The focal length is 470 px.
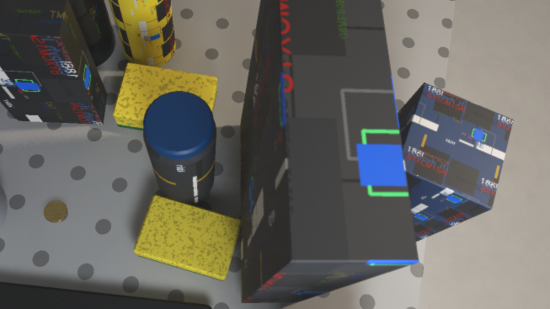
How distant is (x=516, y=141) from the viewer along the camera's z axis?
1.540m

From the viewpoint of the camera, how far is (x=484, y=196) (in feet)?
1.089

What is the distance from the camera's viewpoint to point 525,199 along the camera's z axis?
1.471 meters

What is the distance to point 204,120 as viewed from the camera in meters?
0.364

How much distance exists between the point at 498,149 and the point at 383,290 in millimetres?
206

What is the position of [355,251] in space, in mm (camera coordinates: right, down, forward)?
(34, 41, 201)

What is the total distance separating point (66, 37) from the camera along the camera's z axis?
37.1 cm

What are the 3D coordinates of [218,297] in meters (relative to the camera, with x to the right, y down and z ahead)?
(-0.056, 0.142, 0.462)

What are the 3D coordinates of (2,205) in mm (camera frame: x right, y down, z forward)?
(-272, 51, 450)

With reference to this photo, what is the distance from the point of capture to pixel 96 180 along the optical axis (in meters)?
0.485

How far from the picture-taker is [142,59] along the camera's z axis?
51.5cm

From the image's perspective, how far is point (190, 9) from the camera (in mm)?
578

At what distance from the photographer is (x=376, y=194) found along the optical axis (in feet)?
0.693

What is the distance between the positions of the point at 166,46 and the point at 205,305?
279mm
